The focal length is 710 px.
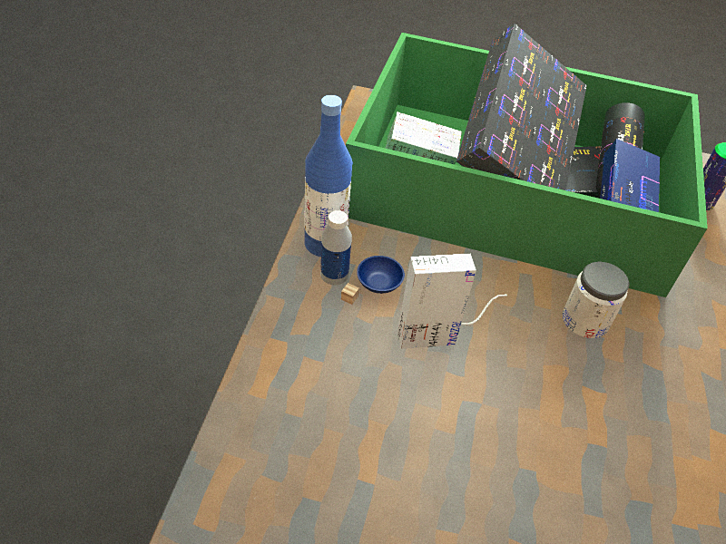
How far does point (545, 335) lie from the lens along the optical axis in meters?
1.168

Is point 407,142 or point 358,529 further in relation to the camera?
point 407,142

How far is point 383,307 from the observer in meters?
1.183

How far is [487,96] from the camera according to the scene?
121.1 cm

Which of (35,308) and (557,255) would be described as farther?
(35,308)

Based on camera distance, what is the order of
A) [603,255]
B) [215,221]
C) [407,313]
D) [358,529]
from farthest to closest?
[215,221]
[603,255]
[407,313]
[358,529]

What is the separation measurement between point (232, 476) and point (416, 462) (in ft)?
0.840

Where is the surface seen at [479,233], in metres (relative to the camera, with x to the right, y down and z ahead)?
(0.208, -0.069, 1.259)

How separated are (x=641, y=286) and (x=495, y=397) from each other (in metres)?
0.370

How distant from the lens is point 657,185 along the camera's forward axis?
1228 mm

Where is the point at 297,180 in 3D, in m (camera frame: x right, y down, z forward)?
(-0.226, -0.313, 2.423)

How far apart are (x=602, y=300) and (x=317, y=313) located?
454 millimetres

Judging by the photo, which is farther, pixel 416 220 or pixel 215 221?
pixel 215 221

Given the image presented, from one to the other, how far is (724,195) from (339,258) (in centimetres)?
84.2

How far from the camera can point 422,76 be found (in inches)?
59.47

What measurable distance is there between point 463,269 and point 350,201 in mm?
353

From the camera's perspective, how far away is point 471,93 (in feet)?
4.945

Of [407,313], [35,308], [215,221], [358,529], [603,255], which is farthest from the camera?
[215,221]

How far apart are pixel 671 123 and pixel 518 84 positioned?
402 mm

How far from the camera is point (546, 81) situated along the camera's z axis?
1282 mm

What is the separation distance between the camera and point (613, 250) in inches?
47.35

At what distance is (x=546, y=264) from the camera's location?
126.6cm

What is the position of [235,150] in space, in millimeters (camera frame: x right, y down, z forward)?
(-453, -431, 2509)
